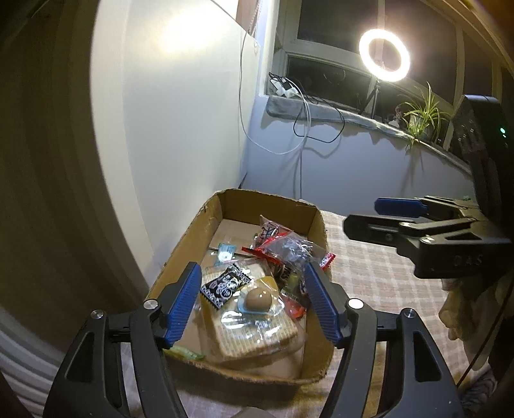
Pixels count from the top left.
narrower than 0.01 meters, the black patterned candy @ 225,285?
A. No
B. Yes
A. No
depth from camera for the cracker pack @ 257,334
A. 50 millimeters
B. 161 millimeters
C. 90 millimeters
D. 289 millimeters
B. 161 millimeters
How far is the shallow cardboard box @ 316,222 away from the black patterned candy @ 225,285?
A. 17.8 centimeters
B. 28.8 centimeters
A. 17.8 centimeters
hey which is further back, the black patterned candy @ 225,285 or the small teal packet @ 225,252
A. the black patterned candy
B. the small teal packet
B. the small teal packet
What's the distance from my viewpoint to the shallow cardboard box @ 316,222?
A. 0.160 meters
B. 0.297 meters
B. 0.297 meters
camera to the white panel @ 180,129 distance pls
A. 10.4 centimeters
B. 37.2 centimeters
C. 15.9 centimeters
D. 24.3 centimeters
D. 24.3 centimeters
